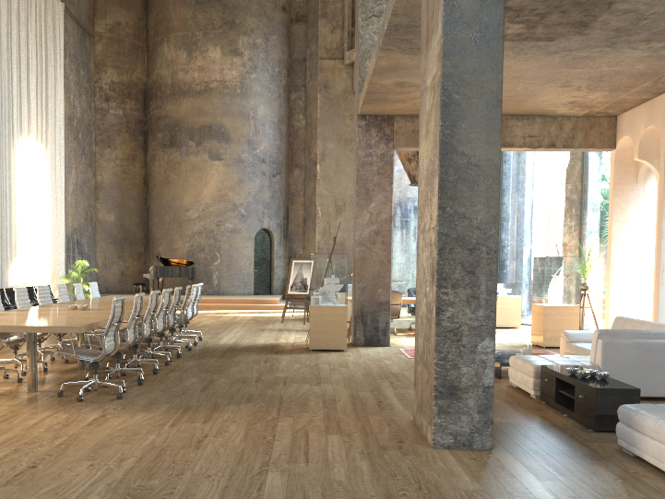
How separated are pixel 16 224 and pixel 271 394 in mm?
12933

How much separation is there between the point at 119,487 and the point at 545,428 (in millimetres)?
3718

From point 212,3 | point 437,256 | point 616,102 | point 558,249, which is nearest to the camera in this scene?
point 437,256

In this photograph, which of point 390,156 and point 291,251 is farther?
point 291,251

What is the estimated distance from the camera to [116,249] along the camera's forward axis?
27.5 meters

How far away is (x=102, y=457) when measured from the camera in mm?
5463

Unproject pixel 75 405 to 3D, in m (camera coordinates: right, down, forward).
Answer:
(-2.44, 1.47, 7.48)

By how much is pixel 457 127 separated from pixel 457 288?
116cm

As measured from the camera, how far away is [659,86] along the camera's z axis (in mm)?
11606

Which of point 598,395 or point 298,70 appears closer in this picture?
point 598,395

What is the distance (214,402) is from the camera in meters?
7.77

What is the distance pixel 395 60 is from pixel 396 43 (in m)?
0.74

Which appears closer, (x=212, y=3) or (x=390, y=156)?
(x=390, y=156)

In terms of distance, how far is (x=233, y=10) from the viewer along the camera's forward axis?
27.3 meters

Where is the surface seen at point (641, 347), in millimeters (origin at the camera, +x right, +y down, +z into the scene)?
(3137, 1003, 8359)

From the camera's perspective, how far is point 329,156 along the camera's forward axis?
2067 cm

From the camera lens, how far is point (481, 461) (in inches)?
219

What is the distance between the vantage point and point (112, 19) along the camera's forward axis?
2760cm

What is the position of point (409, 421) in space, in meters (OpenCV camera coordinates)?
(0.67, 1.50, 6.98)

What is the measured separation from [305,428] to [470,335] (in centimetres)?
162

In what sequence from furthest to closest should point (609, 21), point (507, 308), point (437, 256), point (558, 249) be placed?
point (558, 249), point (507, 308), point (609, 21), point (437, 256)

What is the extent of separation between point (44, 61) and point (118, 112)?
6.16 m

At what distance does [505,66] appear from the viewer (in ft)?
34.4
